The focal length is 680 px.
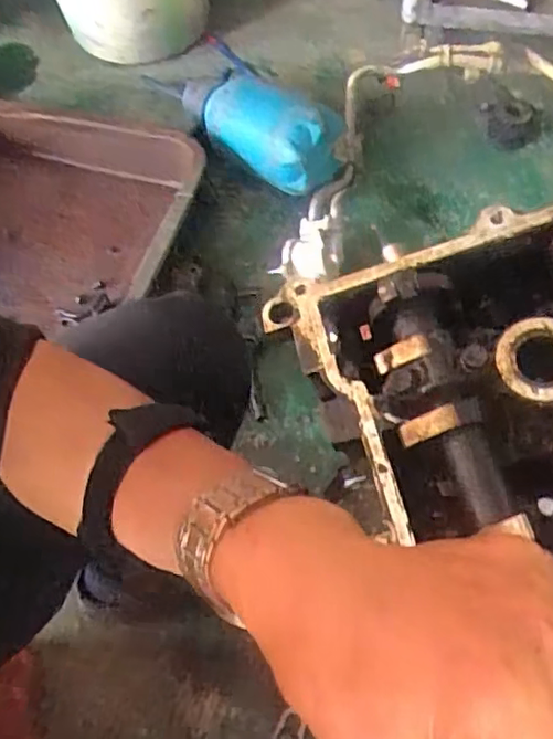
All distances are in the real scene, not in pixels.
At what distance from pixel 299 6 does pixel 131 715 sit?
1113 mm

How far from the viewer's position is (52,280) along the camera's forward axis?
1056 millimetres

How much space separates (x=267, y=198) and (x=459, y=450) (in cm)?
76.4

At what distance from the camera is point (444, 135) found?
112.1 centimetres

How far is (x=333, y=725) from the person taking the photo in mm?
207

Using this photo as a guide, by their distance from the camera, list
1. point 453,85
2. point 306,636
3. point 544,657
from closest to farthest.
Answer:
point 544,657 → point 306,636 → point 453,85

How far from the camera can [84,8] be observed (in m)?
1.03

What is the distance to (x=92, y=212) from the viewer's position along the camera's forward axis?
1012 mm

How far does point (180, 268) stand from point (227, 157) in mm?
181

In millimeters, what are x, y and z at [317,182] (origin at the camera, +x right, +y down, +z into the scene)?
(57, -262, 928)

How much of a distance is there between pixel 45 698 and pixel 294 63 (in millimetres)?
1013

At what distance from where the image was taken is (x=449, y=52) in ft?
3.25

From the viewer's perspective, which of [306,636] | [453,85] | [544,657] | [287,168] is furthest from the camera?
[453,85]

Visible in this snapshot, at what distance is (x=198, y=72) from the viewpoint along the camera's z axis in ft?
3.64

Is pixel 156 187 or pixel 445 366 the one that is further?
pixel 156 187

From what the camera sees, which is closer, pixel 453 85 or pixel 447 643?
pixel 447 643

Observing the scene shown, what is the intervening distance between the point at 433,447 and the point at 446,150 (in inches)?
35.99

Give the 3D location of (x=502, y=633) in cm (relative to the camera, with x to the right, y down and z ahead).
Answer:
(6.3, 7.3, 19.0)

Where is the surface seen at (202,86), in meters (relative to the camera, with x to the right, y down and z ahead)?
(-0.114, -0.436, 1.023)

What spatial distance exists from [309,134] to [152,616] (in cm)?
61.9

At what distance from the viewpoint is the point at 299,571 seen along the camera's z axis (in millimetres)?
232

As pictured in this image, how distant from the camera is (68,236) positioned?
1.03 meters
